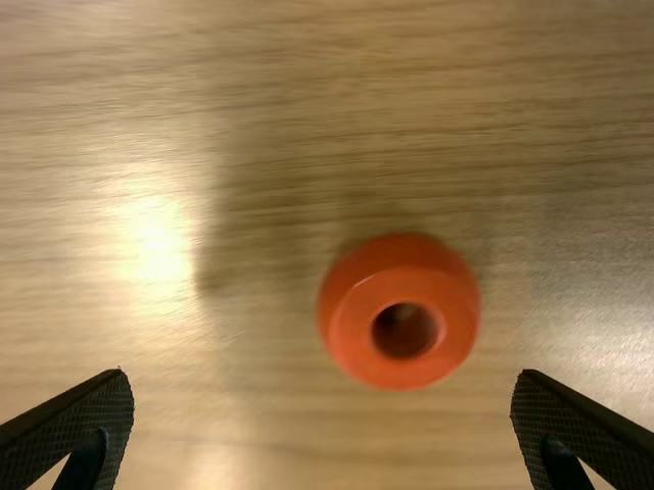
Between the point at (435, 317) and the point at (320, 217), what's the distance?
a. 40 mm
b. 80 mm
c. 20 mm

a

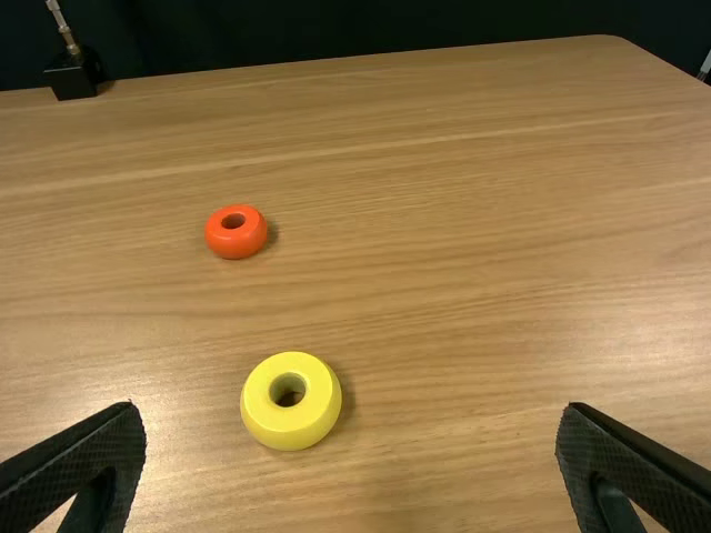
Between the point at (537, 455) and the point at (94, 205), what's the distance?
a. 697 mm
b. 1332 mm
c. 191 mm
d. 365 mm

d

